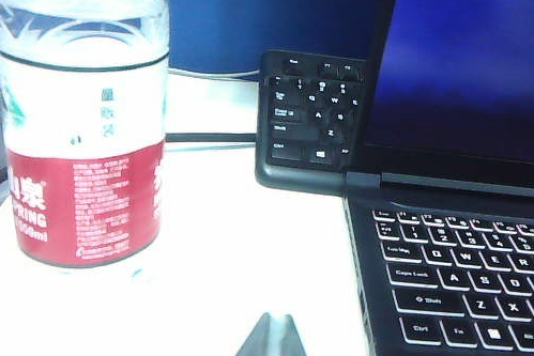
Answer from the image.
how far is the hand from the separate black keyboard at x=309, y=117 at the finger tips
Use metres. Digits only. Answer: 0.31
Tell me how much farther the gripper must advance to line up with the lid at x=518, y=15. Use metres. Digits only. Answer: 0.22
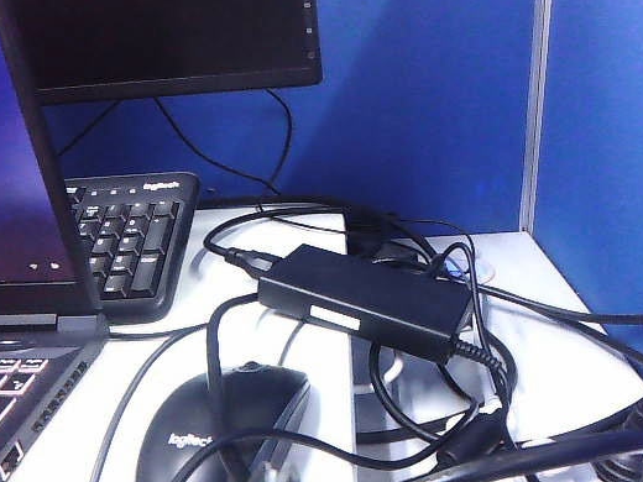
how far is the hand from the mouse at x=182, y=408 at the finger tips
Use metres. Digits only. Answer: 0.16
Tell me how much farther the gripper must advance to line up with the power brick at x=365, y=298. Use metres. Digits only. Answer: 0.22
